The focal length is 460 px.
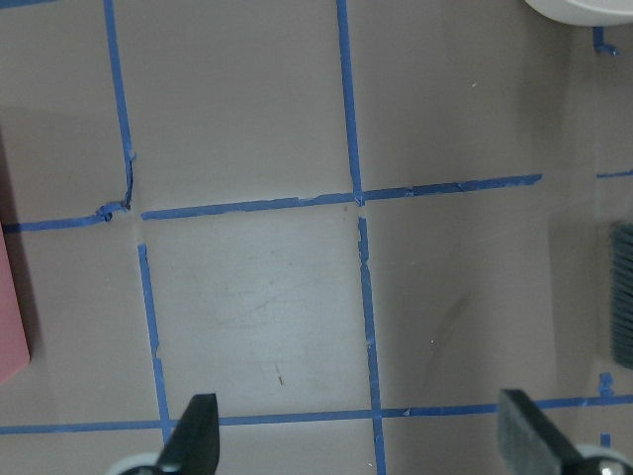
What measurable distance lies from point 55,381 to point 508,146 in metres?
0.561

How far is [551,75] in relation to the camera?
1.469ft

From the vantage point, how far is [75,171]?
1.627 feet

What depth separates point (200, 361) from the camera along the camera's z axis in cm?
51.2

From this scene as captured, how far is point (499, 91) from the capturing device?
0.453 meters

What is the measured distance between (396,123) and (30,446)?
56.1 centimetres

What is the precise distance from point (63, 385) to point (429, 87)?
521 mm

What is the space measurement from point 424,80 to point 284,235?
21.2 cm

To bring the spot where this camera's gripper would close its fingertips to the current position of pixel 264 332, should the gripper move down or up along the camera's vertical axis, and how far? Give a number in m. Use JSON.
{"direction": "down", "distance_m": 0.045}

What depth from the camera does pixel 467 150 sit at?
18.21 inches

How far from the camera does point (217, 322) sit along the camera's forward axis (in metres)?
0.505

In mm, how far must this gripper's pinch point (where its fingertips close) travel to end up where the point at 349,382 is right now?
356

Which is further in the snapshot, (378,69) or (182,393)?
(182,393)

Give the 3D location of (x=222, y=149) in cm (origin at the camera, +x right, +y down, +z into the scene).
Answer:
(-10.2, -9.4, 48.1)

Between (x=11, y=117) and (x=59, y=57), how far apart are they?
0.085 m

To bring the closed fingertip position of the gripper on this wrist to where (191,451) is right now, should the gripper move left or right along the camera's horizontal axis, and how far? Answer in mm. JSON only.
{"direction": "left", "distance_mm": 45}

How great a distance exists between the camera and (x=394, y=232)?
1.568 feet

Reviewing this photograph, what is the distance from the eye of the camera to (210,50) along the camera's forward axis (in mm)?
470

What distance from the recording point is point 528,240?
1.536 feet

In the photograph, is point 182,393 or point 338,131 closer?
point 338,131

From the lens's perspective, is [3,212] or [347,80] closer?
[347,80]

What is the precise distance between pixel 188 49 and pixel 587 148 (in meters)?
0.414

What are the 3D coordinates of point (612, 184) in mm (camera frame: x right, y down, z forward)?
(292, -54, 455)

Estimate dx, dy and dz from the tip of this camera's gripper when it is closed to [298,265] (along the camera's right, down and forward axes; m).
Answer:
(-0.035, -0.029, 0.330)

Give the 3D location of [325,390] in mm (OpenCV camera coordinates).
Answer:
(7, 166, 505)
